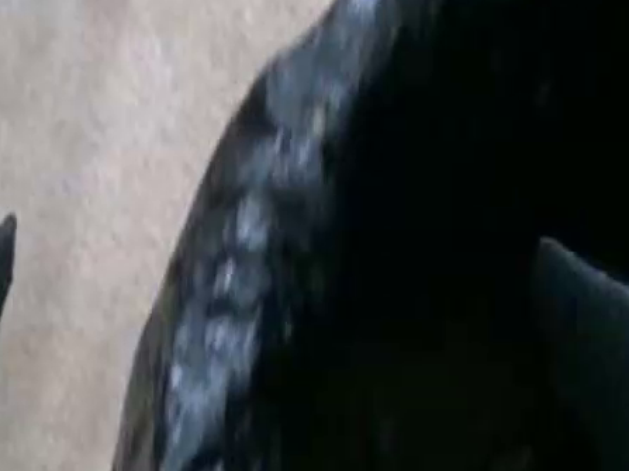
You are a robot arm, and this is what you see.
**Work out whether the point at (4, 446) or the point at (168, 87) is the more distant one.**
point at (168, 87)

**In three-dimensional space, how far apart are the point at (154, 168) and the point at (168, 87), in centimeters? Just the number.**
4.4

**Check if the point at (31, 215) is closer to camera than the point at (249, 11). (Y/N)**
Y.

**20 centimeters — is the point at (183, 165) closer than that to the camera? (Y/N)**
N.

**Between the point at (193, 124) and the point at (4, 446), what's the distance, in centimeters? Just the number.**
18.2

